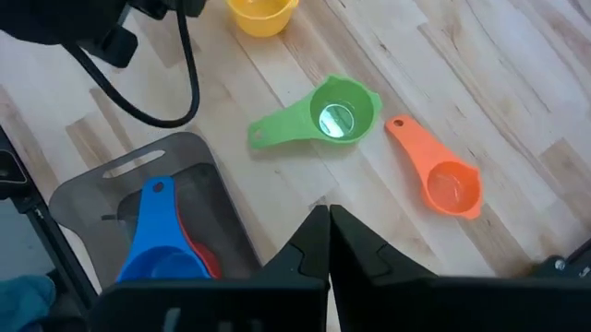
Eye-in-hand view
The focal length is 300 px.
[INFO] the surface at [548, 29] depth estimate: 15 inches
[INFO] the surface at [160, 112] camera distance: 13 inches
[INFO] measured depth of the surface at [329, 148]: 14 inches
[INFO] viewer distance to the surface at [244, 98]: 14 inches
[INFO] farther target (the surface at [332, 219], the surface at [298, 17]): The surface at [298, 17]
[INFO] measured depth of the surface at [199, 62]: 14 inches
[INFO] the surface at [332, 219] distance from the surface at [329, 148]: 10 inches
